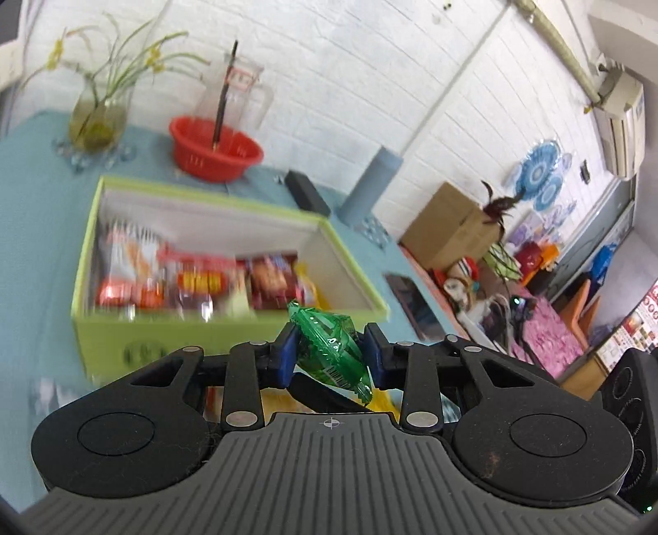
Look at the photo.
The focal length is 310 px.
the surface at x=255, y=78 depth:
18 inches
the surface at x=309, y=253 / the surface at x=288, y=457 distance:
15 inches
camera depth of the surface at x=589, y=306:
96 inches
the surface at x=261, y=80 range from camera:
21 inches
more remote of the surface at x=288, y=457 and the surface at x=265, y=74:
the surface at x=265, y=74
the surface at x=309, y=253 distance from viewpoint:
16 inches
d(the surface at x=589, y=306, the surface at x=470, y=163):
113 inches
the surface at x=470, y=163 depth from viewpoint:
36 inches
